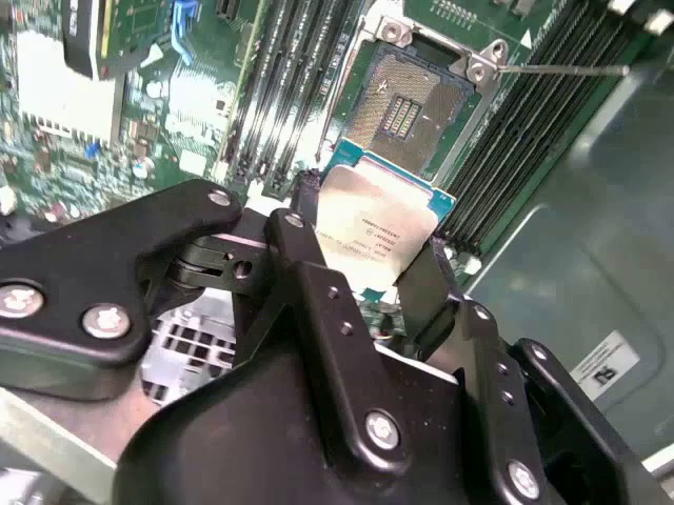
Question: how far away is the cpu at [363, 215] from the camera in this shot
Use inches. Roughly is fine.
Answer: approximately 6 inches

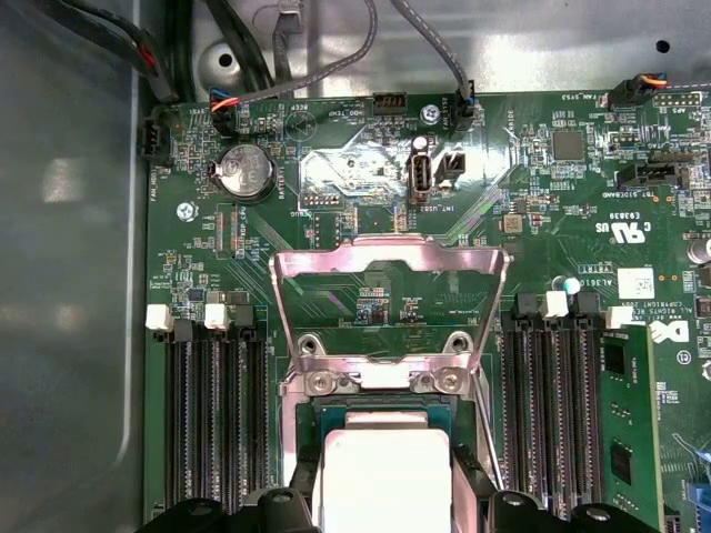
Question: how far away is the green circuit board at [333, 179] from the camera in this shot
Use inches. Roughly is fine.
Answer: approximately 7 inches

